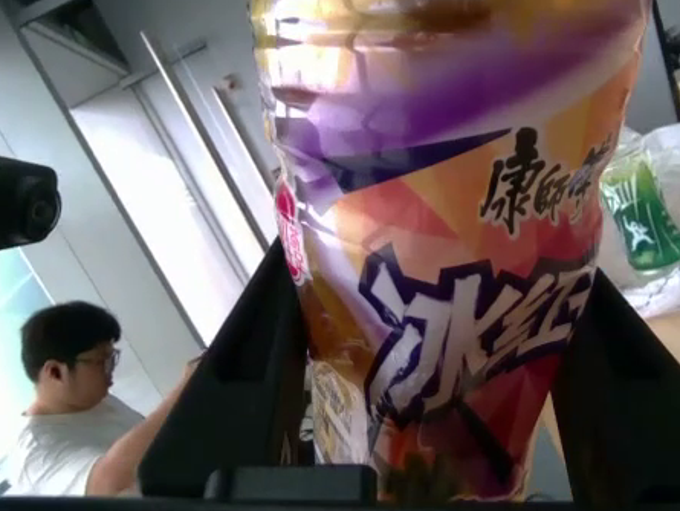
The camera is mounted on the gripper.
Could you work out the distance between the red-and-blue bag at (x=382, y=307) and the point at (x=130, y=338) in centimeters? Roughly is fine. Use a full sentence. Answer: I can't answer that: there isn't a red-and-blue bag in the photo.
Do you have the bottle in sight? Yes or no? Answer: yes
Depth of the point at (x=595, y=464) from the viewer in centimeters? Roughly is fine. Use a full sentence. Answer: From where the picture was taken, the point at (x=595, y=464) is about 8cm away.
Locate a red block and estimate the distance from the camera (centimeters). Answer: I can't answer that: there isn't a red block in the photo.
